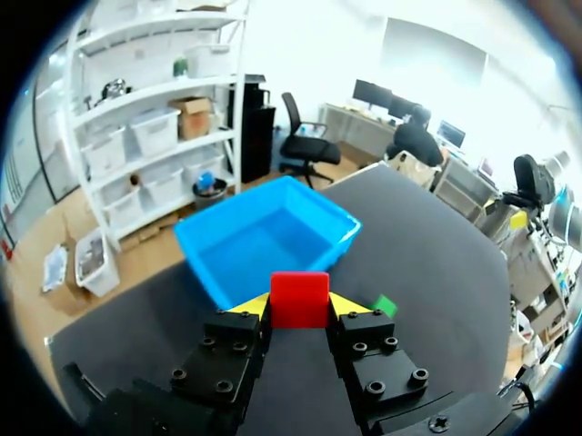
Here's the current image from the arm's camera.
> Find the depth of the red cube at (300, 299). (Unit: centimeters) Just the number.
10
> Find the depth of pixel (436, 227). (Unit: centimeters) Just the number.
45
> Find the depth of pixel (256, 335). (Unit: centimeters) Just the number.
7
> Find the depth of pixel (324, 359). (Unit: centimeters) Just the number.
19
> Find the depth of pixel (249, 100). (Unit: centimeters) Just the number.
133
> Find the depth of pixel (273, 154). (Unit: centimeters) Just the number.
186
